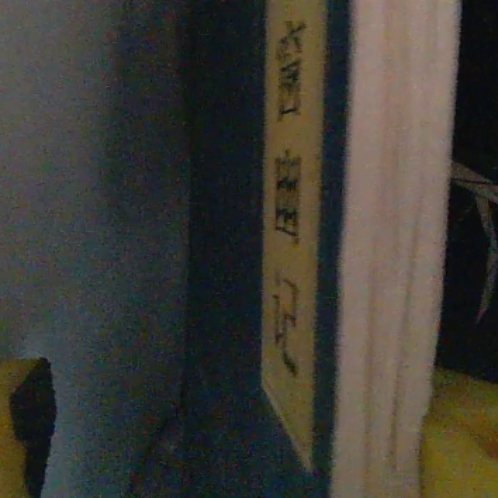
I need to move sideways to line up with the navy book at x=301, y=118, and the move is 0.01 m right.
